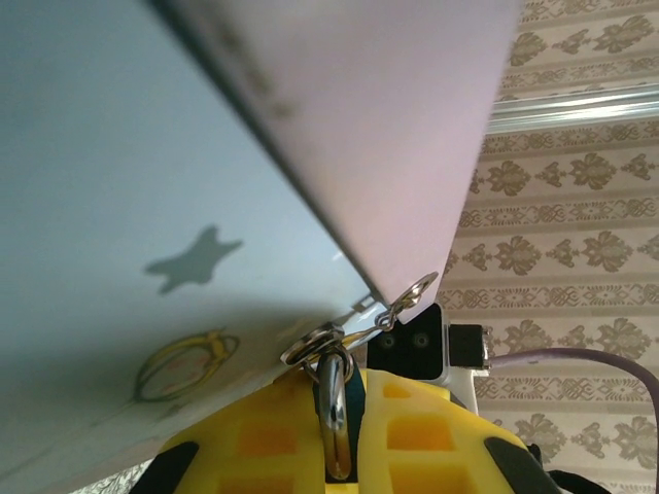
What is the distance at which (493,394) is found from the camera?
24.43 inches

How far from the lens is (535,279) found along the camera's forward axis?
65.4 cm

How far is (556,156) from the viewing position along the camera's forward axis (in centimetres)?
69.9

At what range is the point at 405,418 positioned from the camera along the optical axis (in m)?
0.071

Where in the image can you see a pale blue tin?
(154, 206)

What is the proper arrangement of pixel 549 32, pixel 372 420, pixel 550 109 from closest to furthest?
pixel 372 420
pixel 549 32
pixel 550 109

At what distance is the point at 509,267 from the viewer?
667 mm

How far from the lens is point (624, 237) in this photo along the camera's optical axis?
641 millimetres

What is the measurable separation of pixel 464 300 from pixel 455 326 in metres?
0.484

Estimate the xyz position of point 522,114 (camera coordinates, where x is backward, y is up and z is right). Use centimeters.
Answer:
(-71.2, 23.8, 33.9)

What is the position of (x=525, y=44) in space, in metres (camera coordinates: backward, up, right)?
(-0.584, 0.299, 0.283)

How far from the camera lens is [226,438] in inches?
2.56

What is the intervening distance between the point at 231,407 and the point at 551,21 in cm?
66.0

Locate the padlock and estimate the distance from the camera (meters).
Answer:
[336, 412], 0.066 meters

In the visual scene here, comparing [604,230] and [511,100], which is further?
[511,100]

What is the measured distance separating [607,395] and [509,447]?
677 mm

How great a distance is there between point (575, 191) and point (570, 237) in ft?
0.267

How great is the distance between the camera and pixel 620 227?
0.646 metres

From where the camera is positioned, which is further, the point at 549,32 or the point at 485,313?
the point at 485,313
